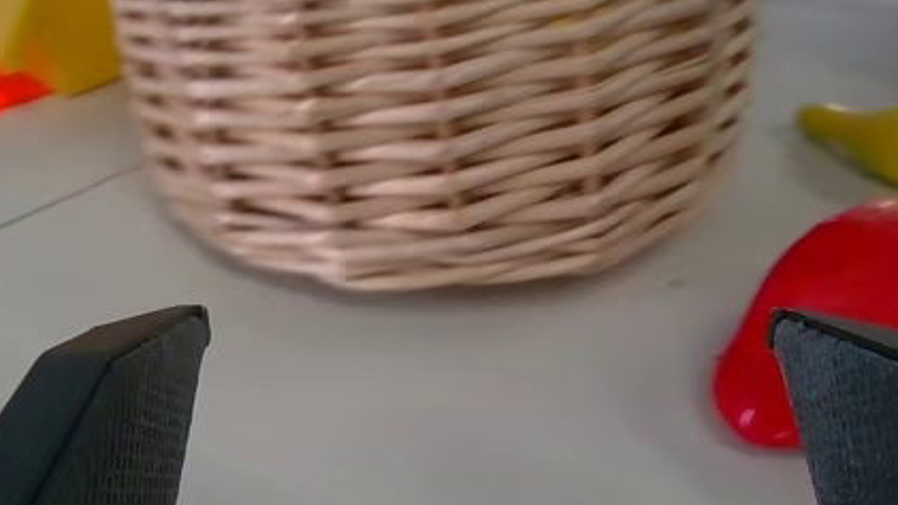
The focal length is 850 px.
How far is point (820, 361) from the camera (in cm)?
9.2
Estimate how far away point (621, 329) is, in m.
0.23
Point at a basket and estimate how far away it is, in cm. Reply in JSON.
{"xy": [436, 39], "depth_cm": 19.7}
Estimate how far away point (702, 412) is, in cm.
20.9
